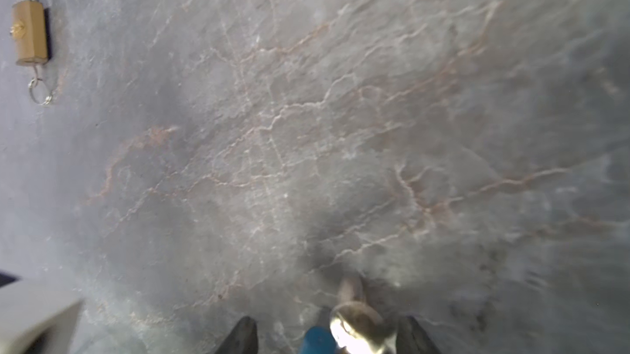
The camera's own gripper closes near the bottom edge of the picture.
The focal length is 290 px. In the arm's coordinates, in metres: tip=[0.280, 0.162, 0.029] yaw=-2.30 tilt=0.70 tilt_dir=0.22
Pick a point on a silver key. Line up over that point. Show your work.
Silver key: pixel (357, 337)
Going straight down, the gripper lands at: (343, 314)
Error right in the image ≈ 0.006 m
Error up in the image ≈ -0.005 m
Image right, in the arm's axes = (cos(yaw), sin(yaw)) = (cos(-2.30), sin(-2.30)) = (-0.666, -0.746)
Image up, in the arm's axes = (-sin(yaw), cos(yaw)) = (0.746, -0.666)
Move = error right × image right + error up × image up = 0.006 × (-0.666, -0.746) + (-0.005) × (0.746, -0.666) = (-0.008, -0.001) m
New position = tip + move = (0.280, 0.162) + (-0.008, -0.001) = (0.272, 0.161) m
Length of the move = √((-0.008)² + (-0.001)²) = 0.008 m
Already lined up (within 0.02 m)? 0.008 < 0.02, so yes
